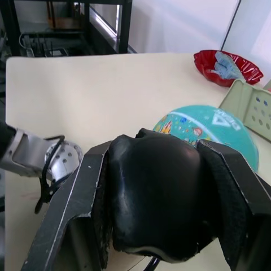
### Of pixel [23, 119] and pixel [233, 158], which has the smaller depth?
Pixel [233, 158] is closer.

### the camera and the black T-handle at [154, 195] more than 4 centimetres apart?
yes

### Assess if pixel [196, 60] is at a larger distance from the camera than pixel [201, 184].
yes

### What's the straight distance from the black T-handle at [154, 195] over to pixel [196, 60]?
About 74.3 centimetres apart.

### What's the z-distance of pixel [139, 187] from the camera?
It's about 6.8 centimetres away.

